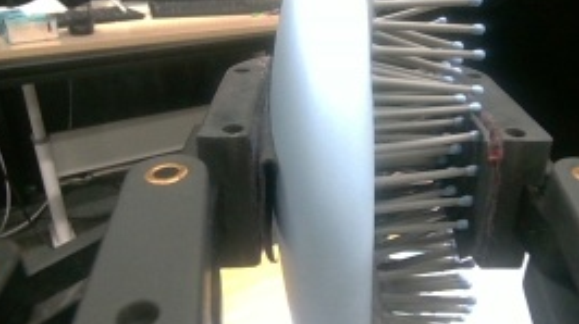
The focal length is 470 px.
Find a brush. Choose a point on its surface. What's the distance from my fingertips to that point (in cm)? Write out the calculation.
Where the fingertips would meet: pixel (349, 112), depth: about 10.8 cm
Brush: pixel (329, 188), depth: about 7.9 cm
Ahead = object depth - fingertip depth = 7.9 - 10.8 = -2.9 cm
Right of the fingertips: about -0.5 cm
Down from the fingertips: about 1.4 cm
Straight-line distance = sqrt(ahead^2 + right^2 + down^2) = sqrt((-2.9)^2 + (-0.5)^2 + 1.4^2) = 3.3 cm
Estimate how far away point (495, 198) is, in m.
0.087
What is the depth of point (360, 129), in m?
0.080
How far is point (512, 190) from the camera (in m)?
0.087
